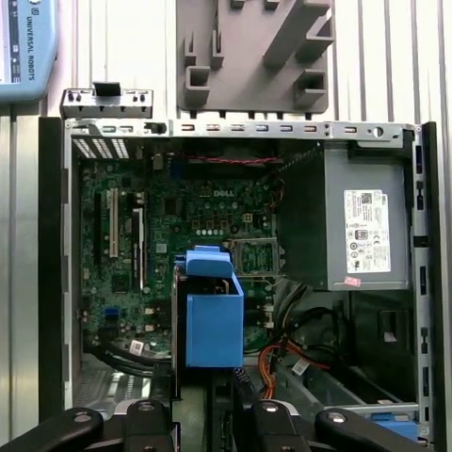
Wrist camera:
For my lab report, what is the width of the grey power-supply box? around 14.7cm
Taking depth into account, what's the distance between the grey holder @ <252, 56> and the grey power-supply box @ <345, 218>? around 28.0cm
Give the depth of the grey power-supply box relative to the camera. around 34.6cm
